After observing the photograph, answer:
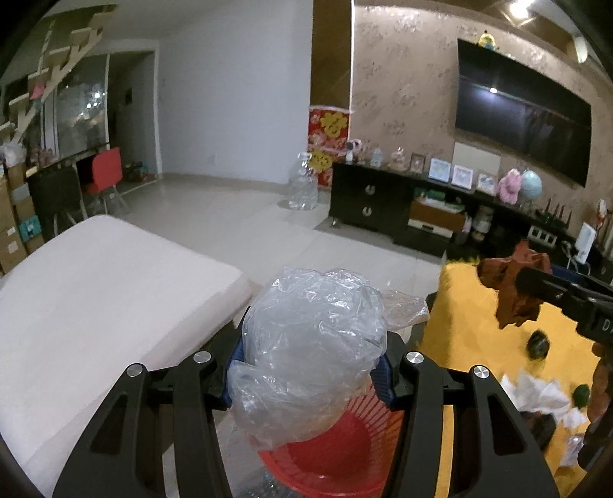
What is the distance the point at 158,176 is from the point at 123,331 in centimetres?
353.8

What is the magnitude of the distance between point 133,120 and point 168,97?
3.810ft

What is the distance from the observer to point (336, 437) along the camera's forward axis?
32.7cm

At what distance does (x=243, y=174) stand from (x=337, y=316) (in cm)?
245.0

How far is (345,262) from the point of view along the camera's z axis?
1.21 metres

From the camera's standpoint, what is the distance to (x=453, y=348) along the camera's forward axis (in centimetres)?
30.9

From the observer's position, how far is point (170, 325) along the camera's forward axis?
0.991 feet

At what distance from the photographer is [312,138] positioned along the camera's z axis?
1735 millimetres

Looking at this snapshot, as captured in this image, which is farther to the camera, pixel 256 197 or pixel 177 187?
pixel 177 187

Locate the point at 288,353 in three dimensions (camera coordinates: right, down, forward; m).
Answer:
(-0.007, 0.036, 0.082)

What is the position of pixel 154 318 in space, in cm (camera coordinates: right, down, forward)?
(-23.7, 10.0, 30.5)

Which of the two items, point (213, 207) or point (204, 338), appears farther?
point (213, 207)

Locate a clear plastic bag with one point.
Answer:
(312, 345)

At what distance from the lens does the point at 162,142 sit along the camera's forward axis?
8.684ft

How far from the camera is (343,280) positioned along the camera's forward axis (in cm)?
10.7

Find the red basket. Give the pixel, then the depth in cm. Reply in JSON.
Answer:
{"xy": [330, 456], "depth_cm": 29.4}

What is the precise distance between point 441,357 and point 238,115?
2.42 metres

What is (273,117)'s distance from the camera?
1834mm
